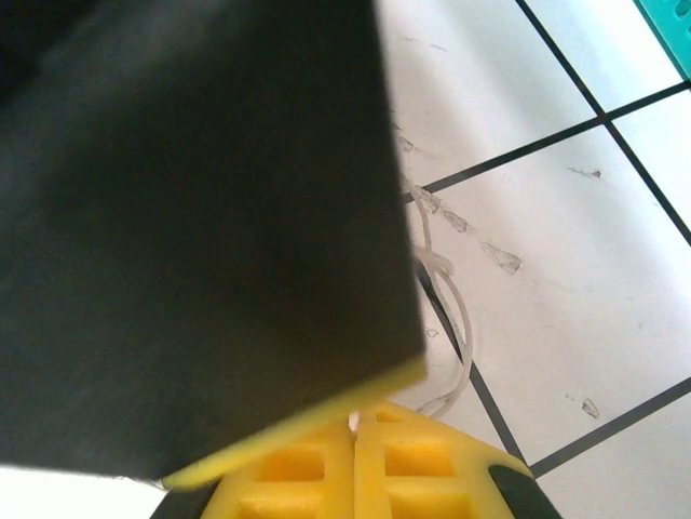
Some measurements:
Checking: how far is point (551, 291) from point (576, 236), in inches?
1 inch
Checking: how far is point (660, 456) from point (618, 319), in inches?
2 inches
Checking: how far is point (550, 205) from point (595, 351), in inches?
2 inches
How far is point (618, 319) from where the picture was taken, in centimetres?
15 centimetres
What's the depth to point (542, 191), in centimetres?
16 centimetres
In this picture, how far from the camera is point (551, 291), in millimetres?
150 millimetres
